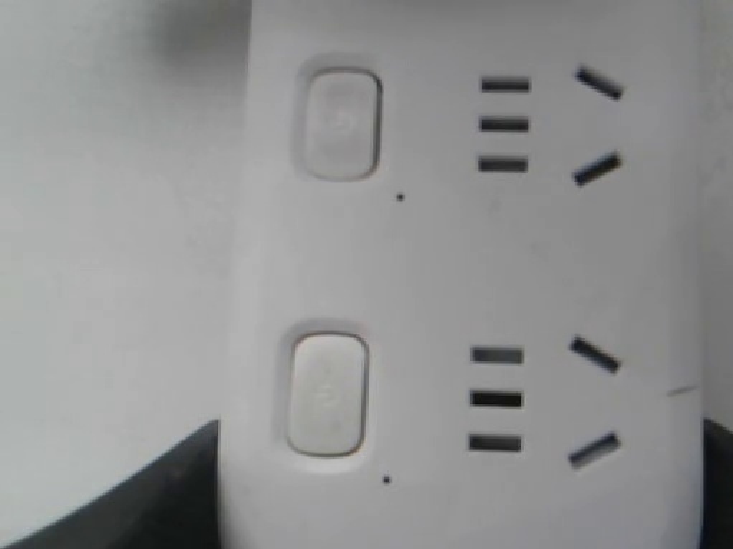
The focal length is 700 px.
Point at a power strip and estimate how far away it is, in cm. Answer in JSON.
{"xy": [461, 443], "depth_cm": 9.5}
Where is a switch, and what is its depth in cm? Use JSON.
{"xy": [330, 361], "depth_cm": 9.8}
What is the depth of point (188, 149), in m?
0.14
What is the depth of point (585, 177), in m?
0.10
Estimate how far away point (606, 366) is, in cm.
9.7
